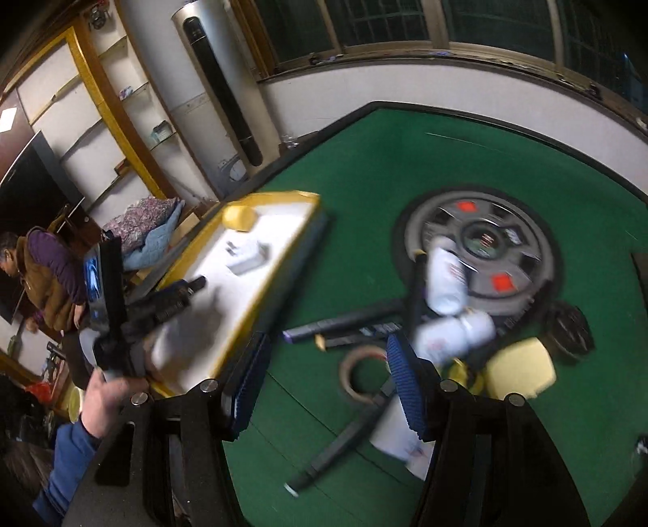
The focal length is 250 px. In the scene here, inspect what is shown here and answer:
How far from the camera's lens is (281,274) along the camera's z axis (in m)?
0.246

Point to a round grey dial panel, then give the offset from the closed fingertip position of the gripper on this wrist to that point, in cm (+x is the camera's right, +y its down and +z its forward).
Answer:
[482,251], offset (16.9, -6.2, 10.2)

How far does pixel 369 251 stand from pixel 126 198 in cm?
183.7

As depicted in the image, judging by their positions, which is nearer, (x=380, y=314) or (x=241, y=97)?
(x=380, y=314)

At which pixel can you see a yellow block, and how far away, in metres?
(521, 371), 0.139 metres

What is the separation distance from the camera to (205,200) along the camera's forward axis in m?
1.768

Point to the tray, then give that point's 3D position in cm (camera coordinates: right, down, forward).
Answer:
(276,292), at (-4.9, 1.7, 24.1)

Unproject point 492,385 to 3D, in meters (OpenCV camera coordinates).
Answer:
(0.129, 0.085, 0.147)

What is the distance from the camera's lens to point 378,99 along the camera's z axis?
1.115 metres

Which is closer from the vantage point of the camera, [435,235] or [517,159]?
[435,235]

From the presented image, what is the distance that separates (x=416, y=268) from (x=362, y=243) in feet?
0.257

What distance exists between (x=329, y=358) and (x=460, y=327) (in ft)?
0.380

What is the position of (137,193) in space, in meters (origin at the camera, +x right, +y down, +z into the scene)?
(-1.344, -0.582, 1.324)

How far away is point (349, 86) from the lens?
44.95 inches

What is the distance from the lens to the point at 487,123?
1.307ft

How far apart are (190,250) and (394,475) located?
0.368 meters

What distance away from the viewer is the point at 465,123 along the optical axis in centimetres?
42.0

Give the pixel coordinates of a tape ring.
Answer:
(365, 375)

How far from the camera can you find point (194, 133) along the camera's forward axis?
4.800 ft

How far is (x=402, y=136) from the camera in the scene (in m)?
0.429

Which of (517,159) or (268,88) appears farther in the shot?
(268,88)
